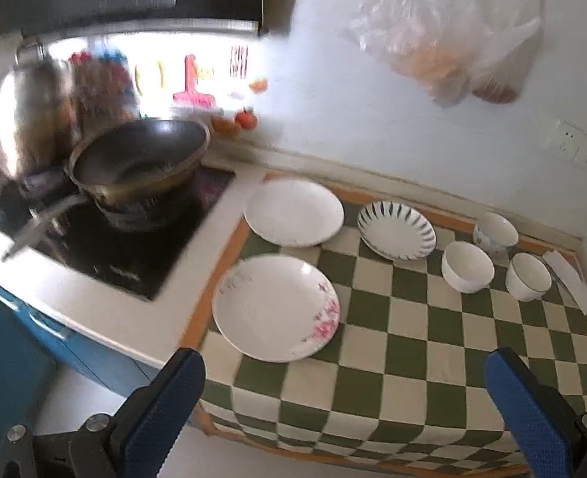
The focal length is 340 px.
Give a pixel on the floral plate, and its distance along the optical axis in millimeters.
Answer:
(277,308), 583 millimeters

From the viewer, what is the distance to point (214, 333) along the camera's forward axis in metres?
0.539

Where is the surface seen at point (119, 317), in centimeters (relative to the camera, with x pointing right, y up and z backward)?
(-31.5, -13.5, -53.8)

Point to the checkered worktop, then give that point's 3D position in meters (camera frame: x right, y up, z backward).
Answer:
[453,361], at (0.280, -0.220, -0.526)

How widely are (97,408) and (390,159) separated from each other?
1.370 meters

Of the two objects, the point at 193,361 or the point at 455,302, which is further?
the point at 455,302

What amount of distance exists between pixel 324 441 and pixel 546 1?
93.8cm

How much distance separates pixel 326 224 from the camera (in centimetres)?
72.7

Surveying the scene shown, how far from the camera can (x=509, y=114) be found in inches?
23.46

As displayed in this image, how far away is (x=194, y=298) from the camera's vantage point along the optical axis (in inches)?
22.93

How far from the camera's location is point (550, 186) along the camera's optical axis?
67.8cm

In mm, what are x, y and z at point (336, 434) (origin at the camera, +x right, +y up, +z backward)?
(61, -319, -486)

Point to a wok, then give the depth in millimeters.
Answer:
[138, 156], 724 millimeters

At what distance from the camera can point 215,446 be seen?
3.422 feet

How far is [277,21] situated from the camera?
0.602 metres

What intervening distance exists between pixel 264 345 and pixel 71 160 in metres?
0.546

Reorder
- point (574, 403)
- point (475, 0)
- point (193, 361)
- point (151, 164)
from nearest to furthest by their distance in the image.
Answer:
point (193, 361), point (475, 0), point (574, 403), point (151, 164)

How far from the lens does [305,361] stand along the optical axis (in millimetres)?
519

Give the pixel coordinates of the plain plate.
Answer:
[294, 211]

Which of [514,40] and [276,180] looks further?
[276,180]

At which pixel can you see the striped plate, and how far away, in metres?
(396, 230), 0.743 metres

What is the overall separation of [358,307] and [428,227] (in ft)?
0.908
